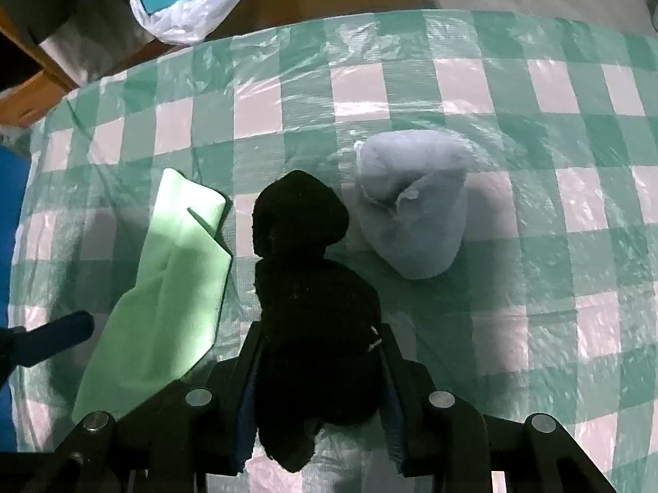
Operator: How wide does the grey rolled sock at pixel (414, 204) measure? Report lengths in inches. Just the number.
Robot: 1.9
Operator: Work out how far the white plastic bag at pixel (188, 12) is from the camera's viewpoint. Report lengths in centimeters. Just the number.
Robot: 31.3
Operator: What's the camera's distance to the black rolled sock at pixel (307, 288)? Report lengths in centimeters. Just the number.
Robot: 10.1
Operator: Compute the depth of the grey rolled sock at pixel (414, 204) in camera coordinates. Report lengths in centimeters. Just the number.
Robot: 12.7
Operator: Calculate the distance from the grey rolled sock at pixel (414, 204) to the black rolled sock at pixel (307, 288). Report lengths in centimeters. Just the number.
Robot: 5.4
